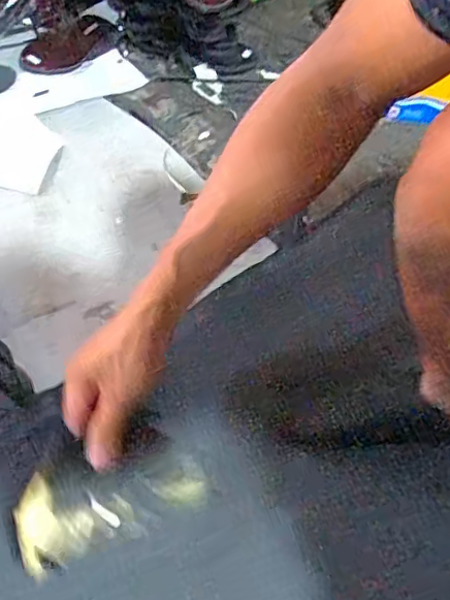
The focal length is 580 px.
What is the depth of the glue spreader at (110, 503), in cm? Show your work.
Opposite edges: (17, 555), (203, 468)
Real size ≈ 17.3 cm
Apparent size = √((203 - 17)² + (555 - 468)²) = 205 px
Depth = focal length × real size / apparent size = 580 × 17.3 / 205 = 48.9 cm
